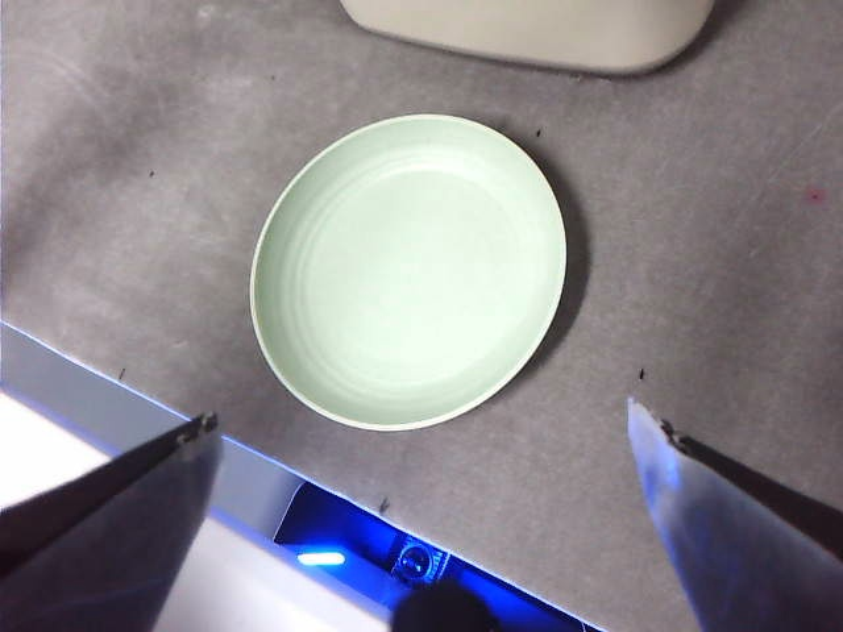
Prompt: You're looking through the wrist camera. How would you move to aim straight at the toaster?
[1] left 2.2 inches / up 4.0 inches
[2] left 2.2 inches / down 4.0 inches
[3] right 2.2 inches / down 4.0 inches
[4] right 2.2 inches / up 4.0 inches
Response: 4

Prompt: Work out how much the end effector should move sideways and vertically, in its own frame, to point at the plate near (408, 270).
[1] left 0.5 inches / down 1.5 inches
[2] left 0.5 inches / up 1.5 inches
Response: 1

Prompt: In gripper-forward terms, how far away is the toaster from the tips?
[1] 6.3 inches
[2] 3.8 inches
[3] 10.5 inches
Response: 3

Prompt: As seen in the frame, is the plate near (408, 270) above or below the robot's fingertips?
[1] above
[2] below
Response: 1

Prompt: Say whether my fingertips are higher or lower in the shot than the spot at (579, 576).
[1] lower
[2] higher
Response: 2

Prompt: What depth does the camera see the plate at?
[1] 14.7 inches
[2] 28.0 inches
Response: 1

